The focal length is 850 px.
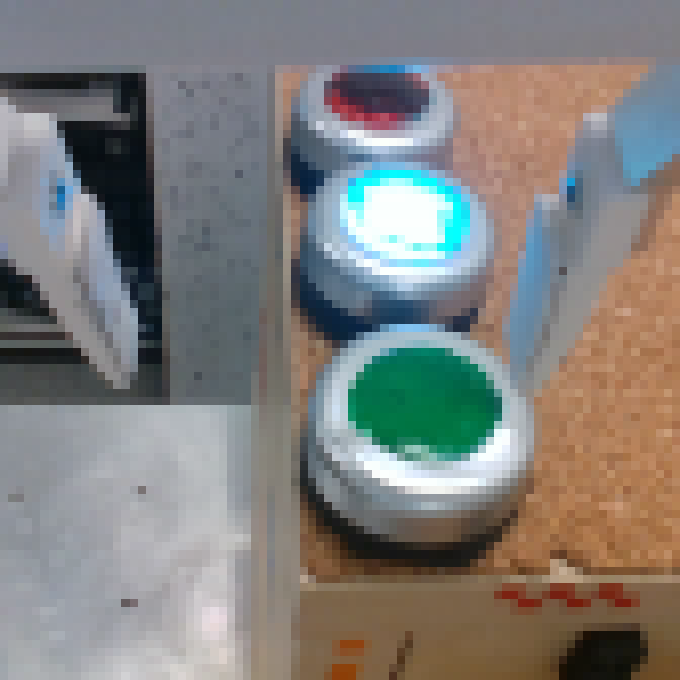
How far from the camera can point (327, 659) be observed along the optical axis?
0.966 feet

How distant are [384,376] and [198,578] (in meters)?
0.53

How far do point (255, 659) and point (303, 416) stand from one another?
40.5cm

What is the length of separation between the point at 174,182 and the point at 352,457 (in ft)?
3.84

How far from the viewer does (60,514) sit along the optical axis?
756 millimetres

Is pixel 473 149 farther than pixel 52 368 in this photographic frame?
No

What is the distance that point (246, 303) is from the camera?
1553 millimetres

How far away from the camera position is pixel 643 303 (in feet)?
1.12

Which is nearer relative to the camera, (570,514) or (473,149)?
(570,514)

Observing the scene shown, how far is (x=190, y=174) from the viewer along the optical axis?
133.4cm

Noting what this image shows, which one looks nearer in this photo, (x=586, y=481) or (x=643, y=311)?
(x=586, y=481)

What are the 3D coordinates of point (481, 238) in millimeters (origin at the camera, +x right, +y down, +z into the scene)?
(46, -36, 297)

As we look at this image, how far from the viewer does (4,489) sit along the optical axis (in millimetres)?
768

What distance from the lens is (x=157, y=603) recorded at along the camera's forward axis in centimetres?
71.2

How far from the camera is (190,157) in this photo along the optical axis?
4.309ft

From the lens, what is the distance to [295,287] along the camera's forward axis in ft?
1.06

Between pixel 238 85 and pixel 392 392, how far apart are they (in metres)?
1.08

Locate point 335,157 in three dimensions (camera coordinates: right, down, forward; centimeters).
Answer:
(-0.5, -7.3, 33.9)

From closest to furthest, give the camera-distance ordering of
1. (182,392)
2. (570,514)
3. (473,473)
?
(473,473) → (570,514) → (182,392)

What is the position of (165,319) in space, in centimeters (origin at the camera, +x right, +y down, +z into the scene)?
(-33.4, -4.0, 156.2)

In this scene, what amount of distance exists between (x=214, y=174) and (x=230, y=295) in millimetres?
265

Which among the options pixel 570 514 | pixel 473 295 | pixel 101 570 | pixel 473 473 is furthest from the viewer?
pixel 101 570

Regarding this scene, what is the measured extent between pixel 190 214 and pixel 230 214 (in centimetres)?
6.5
